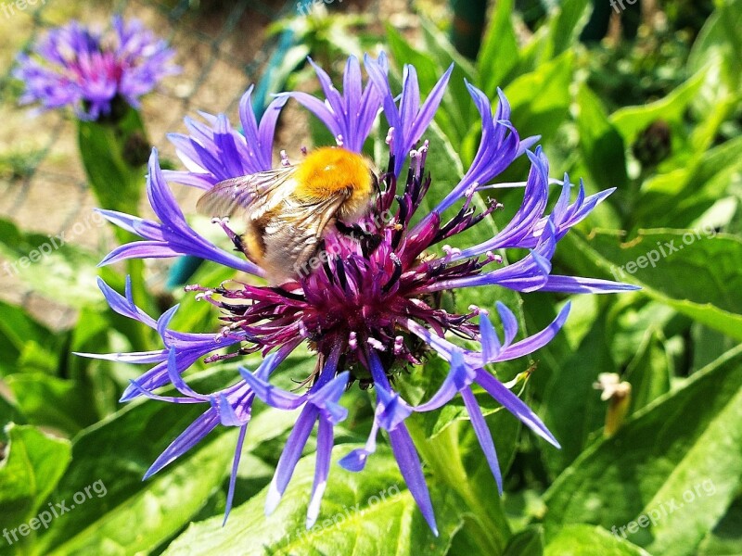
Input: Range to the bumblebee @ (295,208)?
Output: approx. 4.6 in
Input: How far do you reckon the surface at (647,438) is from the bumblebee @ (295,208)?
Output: approx. 1.9 in
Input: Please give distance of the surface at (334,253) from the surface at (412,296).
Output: approx. 0.4 in
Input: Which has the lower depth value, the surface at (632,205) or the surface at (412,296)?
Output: the surface at (412,296)
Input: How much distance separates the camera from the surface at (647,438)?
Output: approx. 5.2 in
